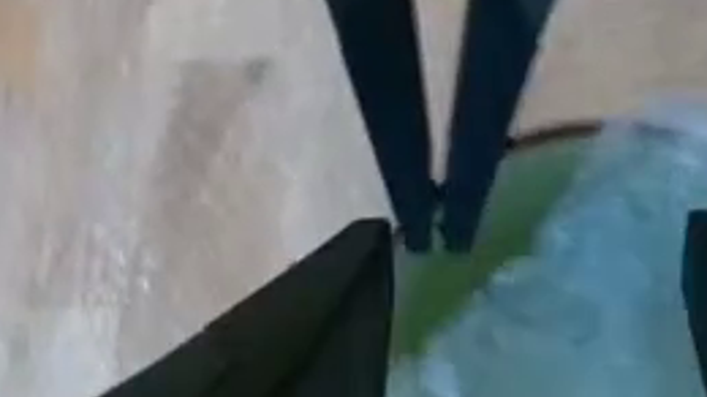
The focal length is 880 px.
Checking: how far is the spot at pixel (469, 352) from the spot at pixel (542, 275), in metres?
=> About 0.016 m
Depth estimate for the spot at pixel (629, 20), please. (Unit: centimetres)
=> About 26.1 cm
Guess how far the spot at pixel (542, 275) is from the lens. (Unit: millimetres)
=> About 136 mm
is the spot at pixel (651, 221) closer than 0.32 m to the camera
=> Yes
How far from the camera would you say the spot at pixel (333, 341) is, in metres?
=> About 0.075 m
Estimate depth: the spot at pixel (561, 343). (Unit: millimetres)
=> About 134 mm
